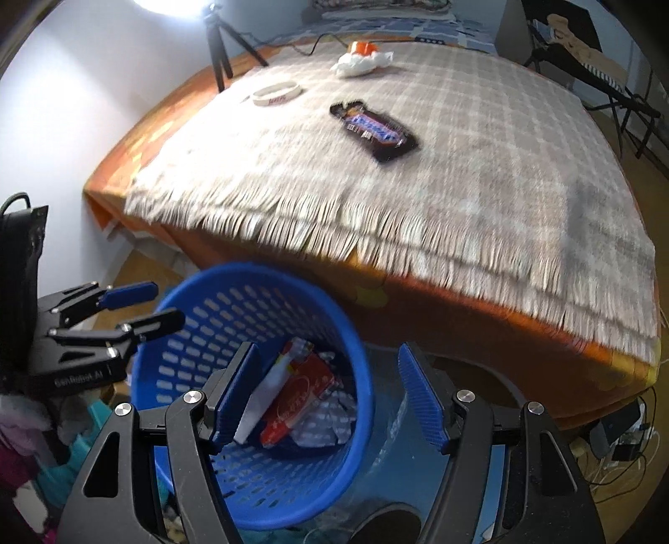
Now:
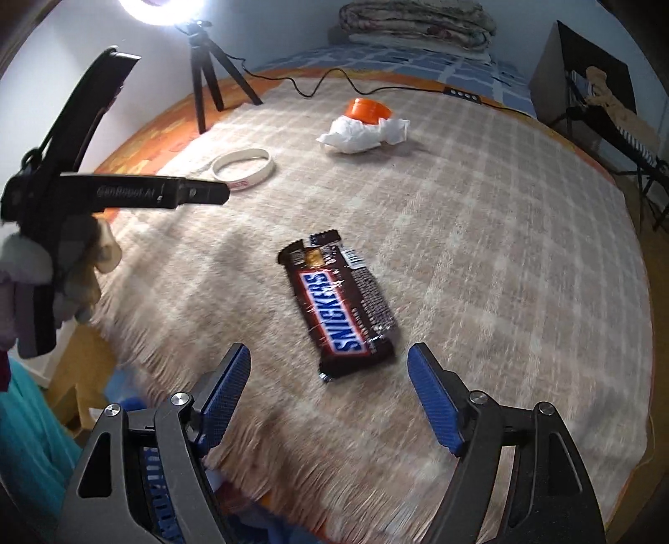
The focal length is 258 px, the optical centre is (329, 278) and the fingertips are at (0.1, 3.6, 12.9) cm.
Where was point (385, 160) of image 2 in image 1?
[381, 76]
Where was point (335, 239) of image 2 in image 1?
[362, 104]
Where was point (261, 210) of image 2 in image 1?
[303, 106]
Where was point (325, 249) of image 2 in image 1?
[357, 107]
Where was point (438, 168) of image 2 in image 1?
[418, 77]
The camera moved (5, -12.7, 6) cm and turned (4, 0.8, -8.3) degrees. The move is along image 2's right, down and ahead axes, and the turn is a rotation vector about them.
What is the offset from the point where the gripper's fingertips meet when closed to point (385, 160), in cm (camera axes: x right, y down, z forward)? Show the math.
In image 1: (381, 76)
Lens distortion: too large to triangulate
Depth ~ 22.3 cm
Right of the camera ~ 5.4 cm
Down from the camera ~ -11.2 cm
From the fingertips = (right, down, depth) - fingertips = (5.4, -11.2, 22.3) - (0.1, 3.6, 12.9) = (5.3, -14.8, 9.4) cm
Between the fingers? no
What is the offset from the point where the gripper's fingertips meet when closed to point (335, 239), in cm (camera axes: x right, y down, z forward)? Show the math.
In image 1: (362, 104)
Lens distortion: too large to triangulate
Depth ~ 16.6 cm
Right of the camera = (x - centre x) * depth / focal length = (335 - 329) * 16.6 / 258 = 0.4 cm
Down from the camera = (y - centre y) * depth / focal length = (239 - 278) * 16.6 / 258 = -2.5 cm
From the fingertips = (right, down, depth) - fingertips = (0.4, -2.5, 16.6) - (0.1, 3.6, 12.9) = (0.3, -6.1, 3.7) cm
Between the fingers? no
